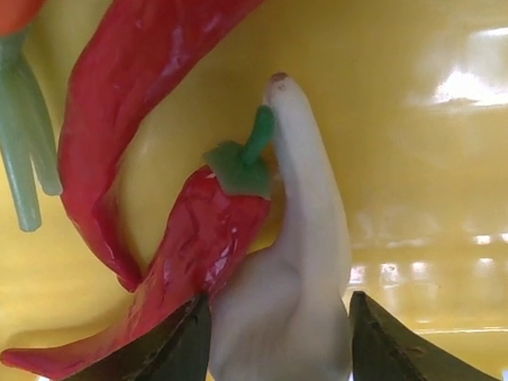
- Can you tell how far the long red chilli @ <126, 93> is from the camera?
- 11.3 cm.
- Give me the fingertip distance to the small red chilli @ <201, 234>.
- 3.4 cm.
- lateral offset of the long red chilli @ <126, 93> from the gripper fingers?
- Left 3.4 cm.
